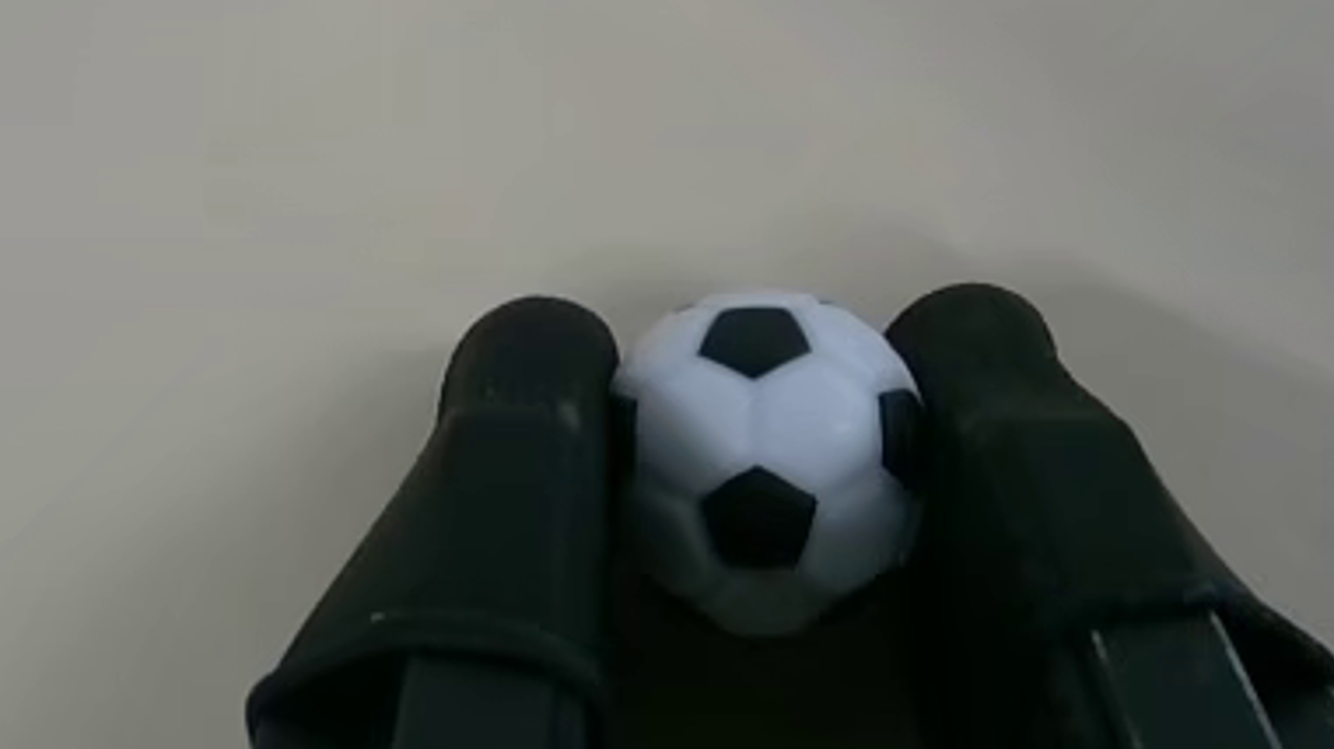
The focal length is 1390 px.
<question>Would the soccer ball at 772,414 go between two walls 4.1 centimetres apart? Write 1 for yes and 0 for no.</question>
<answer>1</answer>
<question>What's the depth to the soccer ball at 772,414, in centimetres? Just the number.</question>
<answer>7.9</answer>
